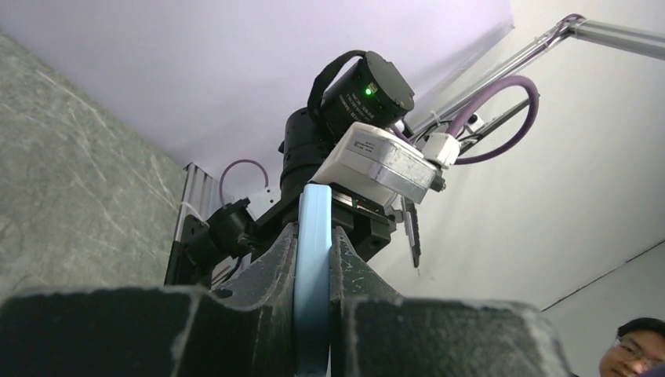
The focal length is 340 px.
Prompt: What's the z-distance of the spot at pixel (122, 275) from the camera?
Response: 463 mm

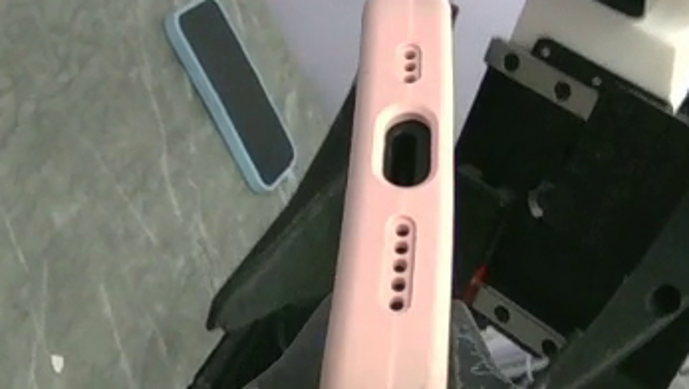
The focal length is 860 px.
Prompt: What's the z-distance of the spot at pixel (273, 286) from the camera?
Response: 258 mm

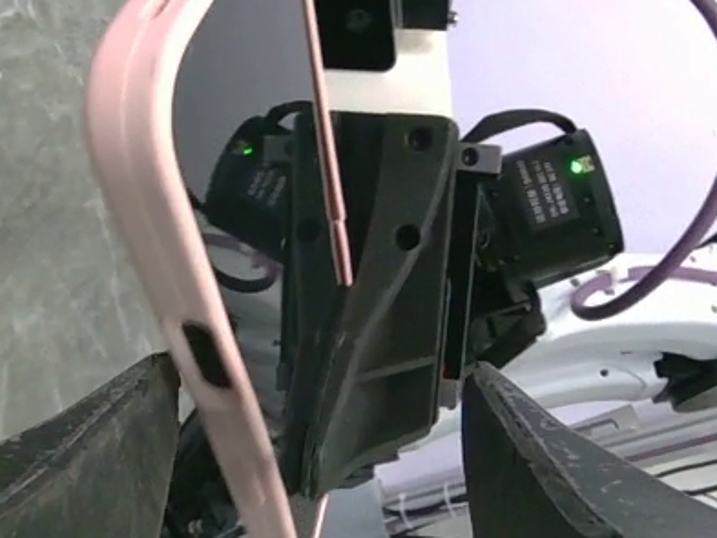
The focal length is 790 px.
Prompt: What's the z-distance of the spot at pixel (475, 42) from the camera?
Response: 766 mm

